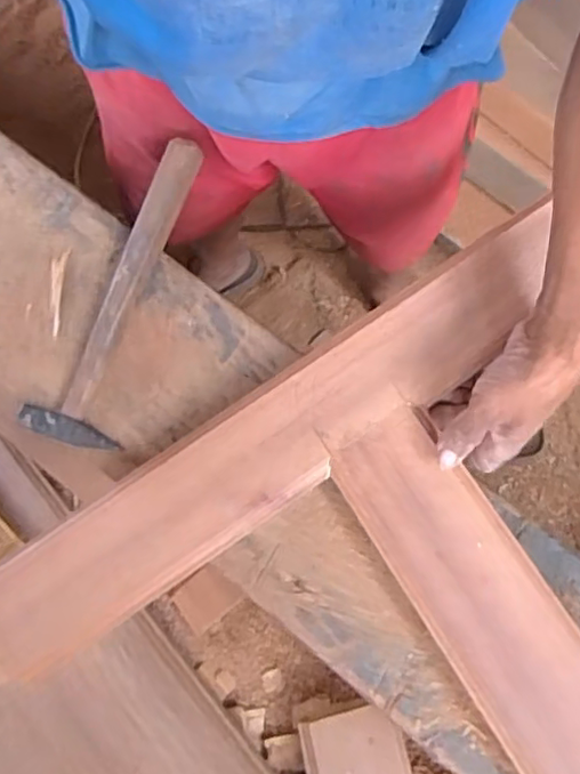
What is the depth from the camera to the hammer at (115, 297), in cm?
59.4
